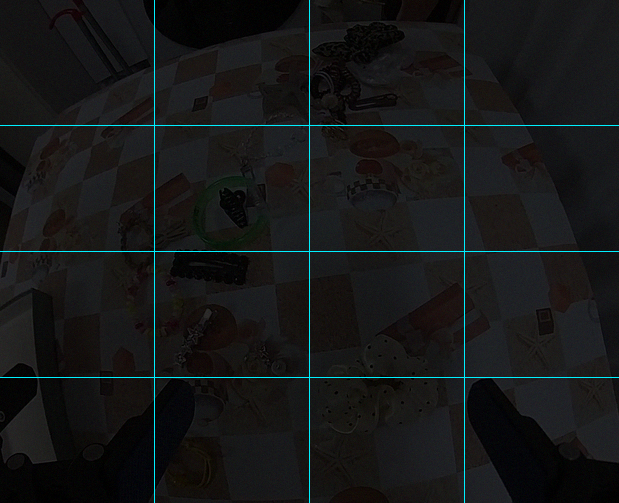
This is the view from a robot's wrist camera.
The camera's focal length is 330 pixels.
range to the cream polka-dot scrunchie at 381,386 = 8.6 inches.
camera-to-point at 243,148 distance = 13.6 inches.
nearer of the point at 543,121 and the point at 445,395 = The point at 445,395.
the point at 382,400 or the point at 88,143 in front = The point at 382,400.
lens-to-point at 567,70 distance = 12.9 inches.
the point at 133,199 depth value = 13.4 inches.
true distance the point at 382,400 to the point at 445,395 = 2.5 inches.
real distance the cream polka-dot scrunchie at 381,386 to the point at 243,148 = 11.0 inches.
